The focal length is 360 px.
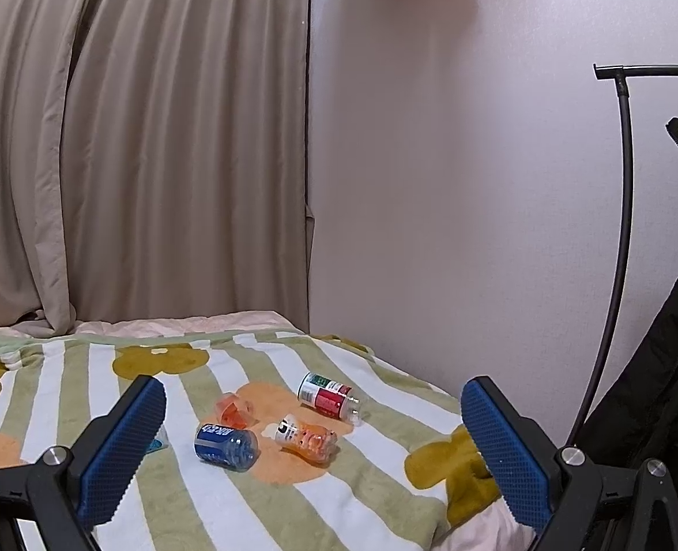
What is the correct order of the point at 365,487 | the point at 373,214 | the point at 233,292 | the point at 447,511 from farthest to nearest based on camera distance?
1. the point at 233,292
2. the point at 373,214
3. the point at 365,487
4. the point at 447,511

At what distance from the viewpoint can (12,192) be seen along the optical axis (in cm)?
72.7

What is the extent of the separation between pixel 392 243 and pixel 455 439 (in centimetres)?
55.7

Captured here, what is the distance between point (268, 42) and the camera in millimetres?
1134

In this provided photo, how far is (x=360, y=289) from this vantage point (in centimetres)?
106.2

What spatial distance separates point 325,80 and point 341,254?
2.084ft

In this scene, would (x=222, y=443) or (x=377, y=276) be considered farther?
(x=377, y=276)

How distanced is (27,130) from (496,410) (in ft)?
4.16

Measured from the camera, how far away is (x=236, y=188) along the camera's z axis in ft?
3.95

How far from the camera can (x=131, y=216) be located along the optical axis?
1046 millimetres

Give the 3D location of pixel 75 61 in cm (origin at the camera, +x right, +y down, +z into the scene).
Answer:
(-87.9, -74.0, 79.6)

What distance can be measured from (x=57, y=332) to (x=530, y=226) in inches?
46.13

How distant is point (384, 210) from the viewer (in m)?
0.96

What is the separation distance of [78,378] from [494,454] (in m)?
0.81

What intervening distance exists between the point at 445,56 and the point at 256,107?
28.36 inches

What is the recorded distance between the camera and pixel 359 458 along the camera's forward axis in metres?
0.49

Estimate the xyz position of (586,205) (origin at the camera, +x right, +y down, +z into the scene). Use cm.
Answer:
(43.9, -12.3, 51.1)

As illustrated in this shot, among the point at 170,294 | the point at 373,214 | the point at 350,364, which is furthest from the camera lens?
the point at 170,294

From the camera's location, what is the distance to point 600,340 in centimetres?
49.7

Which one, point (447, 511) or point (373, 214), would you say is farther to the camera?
point (373, 214)

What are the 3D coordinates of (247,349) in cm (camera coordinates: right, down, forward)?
(-21.1, 17.2, 80.1)

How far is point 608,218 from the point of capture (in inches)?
18.78

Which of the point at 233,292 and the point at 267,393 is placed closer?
the point at 267,393
